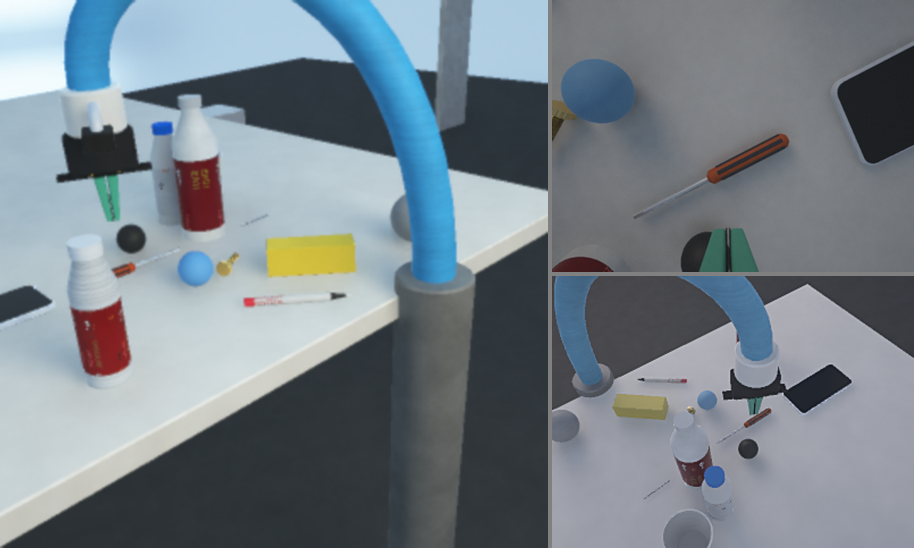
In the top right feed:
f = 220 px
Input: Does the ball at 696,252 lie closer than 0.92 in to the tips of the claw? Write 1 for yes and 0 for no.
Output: 0
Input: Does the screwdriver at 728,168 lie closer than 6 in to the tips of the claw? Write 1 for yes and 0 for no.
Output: 1
